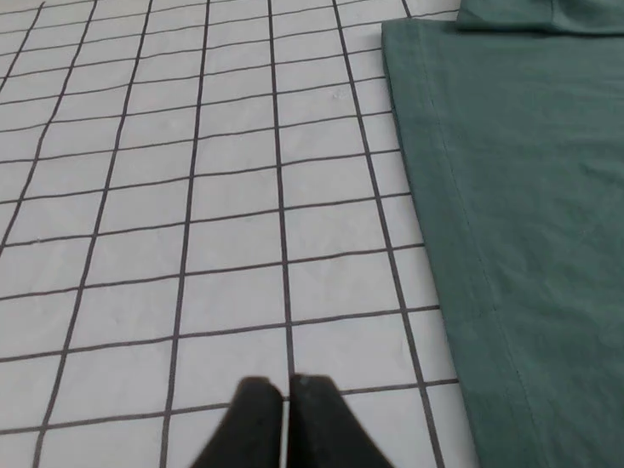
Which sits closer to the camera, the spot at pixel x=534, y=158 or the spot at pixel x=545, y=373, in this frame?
That would be the spot at pixel x=545, y=373.
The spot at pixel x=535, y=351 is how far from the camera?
287 mm.
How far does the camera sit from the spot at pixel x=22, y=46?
The depth is 567 mm.
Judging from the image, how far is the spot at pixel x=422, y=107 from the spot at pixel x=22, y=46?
~319 mm
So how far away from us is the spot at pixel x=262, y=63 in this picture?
499 mm from the camera.
